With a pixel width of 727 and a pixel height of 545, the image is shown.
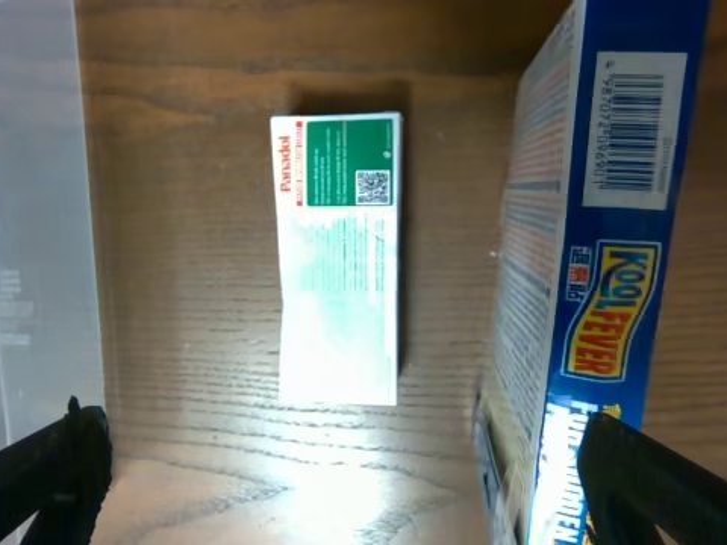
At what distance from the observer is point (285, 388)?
210 millimetres

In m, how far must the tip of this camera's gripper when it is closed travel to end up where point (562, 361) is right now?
0.058

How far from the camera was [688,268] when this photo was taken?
0.211 metres

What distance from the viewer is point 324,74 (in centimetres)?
21.1

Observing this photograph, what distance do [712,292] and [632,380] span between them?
127mm

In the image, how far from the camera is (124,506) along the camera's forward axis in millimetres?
259

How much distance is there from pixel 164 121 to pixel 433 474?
209 millimetres

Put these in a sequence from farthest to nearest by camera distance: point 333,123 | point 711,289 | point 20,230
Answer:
point 20,230, point 711,289, point 333,123

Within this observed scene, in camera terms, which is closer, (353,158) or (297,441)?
(353,158)

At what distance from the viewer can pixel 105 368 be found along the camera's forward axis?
24.6 cm

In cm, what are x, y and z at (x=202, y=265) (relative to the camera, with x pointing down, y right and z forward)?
(-0.3, -7.7, 23.1)

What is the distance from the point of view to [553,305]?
0.389 ft

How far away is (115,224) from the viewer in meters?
0.232

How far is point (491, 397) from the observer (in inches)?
8.10

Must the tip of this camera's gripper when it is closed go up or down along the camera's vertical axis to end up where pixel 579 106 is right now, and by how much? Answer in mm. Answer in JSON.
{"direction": "up", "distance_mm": 71}

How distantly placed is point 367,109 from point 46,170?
158 mm

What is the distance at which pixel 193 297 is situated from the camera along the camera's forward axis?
0.770 feet

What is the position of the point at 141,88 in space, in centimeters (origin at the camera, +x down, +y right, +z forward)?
(-8.4, -10.2, 22.0)

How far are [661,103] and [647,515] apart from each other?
3.19 inches

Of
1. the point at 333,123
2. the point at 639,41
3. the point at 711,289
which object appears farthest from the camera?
the point at 711,289

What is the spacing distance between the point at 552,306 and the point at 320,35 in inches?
6.09

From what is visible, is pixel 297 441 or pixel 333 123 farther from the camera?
pixel 297 441

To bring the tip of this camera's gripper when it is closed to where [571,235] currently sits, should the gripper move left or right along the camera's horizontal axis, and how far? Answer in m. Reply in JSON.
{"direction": "right", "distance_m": 0.051}

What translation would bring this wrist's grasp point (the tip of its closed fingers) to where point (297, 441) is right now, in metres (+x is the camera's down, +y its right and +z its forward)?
(0.049, -0.029, 0.147)

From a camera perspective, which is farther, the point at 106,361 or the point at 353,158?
the point at 106,361

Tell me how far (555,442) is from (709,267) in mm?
138

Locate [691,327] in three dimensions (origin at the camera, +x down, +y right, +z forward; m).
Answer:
(0.024, 0.140, 0.215)
